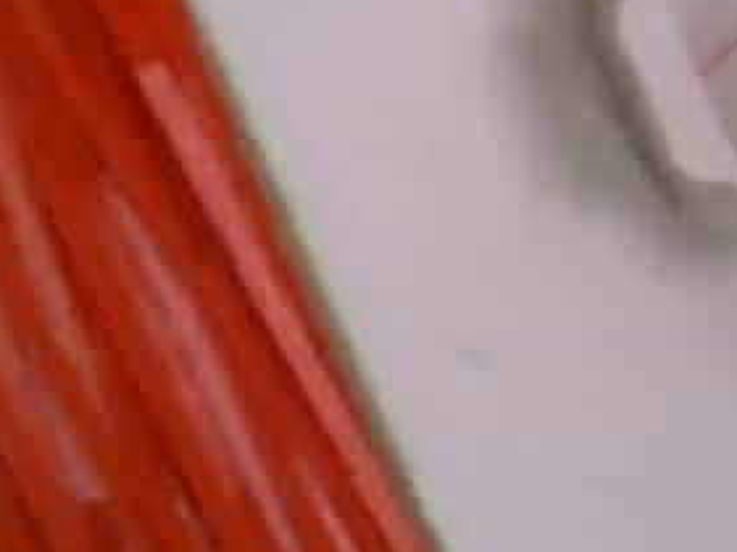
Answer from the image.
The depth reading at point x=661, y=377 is 31 cm.
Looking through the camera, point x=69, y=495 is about 19 cm away.
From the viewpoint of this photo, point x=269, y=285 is 22 cm away.
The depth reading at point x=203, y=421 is 21 cm.
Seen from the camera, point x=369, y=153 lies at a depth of 26 cm.
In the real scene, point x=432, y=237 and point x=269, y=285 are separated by 6 cm, point to point.
